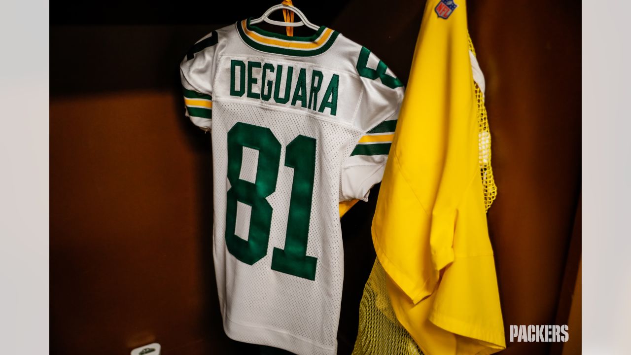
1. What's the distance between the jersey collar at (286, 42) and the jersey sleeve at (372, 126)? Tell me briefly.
Best guess: 0.27 meters.
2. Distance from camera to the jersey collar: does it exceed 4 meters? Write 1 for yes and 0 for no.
0
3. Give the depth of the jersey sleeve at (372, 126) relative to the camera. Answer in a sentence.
It's about 1.51 meters away.
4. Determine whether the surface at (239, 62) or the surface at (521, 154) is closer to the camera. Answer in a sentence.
I'd say the surface at (521, 154).
